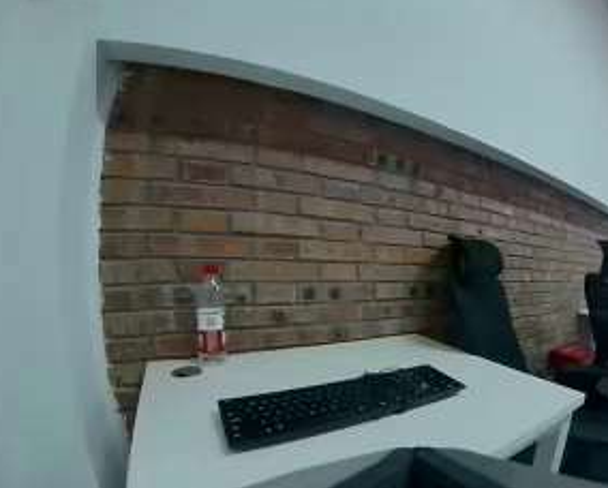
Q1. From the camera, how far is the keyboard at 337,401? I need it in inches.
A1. 19.4 inches

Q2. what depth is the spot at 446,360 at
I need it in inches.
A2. 29.0 inches

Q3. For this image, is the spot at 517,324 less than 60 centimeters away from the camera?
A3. no

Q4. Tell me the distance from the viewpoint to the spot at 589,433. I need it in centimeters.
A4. 46.3 centimeters

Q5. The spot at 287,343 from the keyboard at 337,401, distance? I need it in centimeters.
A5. 38.2 centimeters

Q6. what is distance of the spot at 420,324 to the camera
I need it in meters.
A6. 1.024 meters

